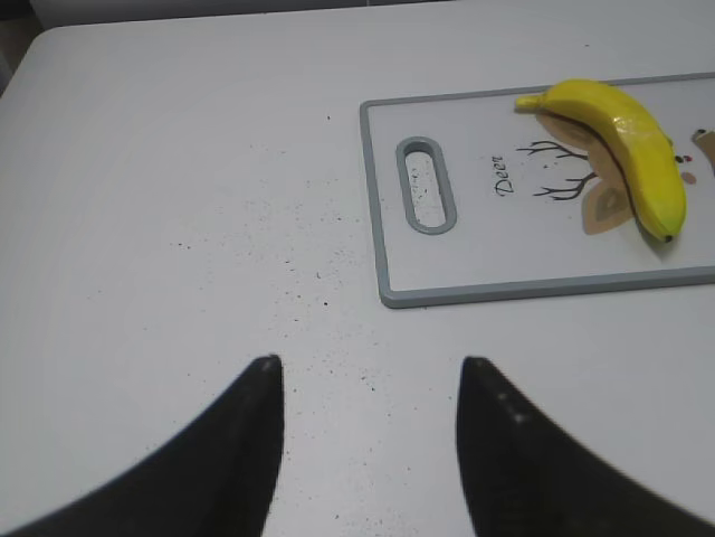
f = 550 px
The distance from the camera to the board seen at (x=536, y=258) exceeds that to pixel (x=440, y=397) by 53 mm.
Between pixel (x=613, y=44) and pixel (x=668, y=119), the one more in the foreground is pixel (x=668, y=119).
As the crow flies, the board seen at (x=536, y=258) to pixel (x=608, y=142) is 127 mm.
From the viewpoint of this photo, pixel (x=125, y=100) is 537 mm away.
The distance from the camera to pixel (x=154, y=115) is 521 mm.
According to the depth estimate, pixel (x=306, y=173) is 466 mm from the camera.
